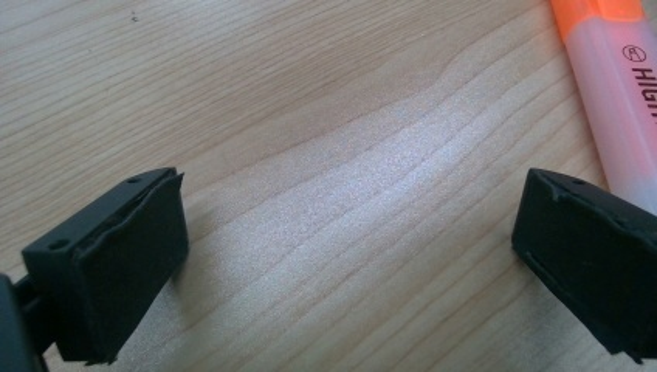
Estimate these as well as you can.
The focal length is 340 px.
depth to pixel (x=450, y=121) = 11.3 cm.
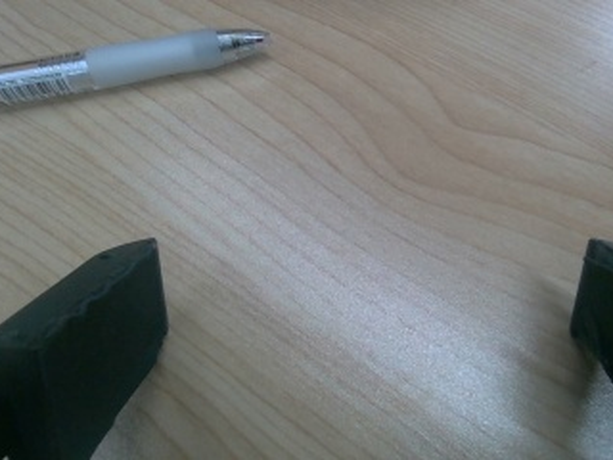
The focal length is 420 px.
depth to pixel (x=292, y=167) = 11.7 cm.
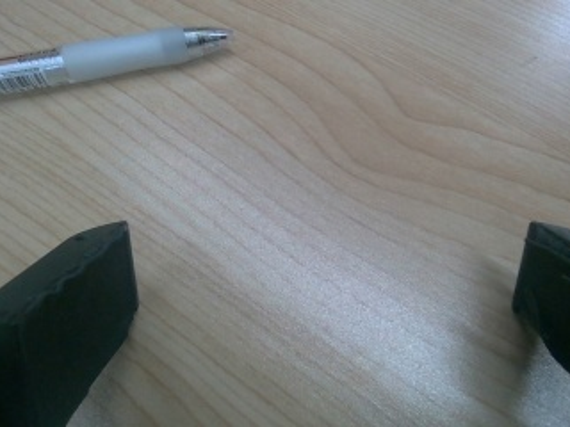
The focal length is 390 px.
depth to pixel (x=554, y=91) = 12.6 cm.
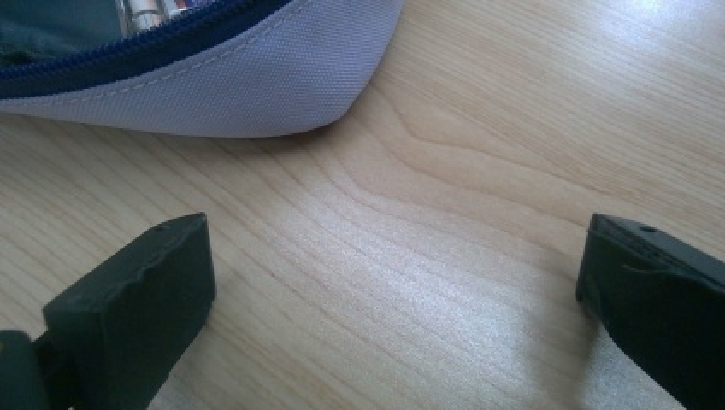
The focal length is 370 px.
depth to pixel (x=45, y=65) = 8.0 cm.
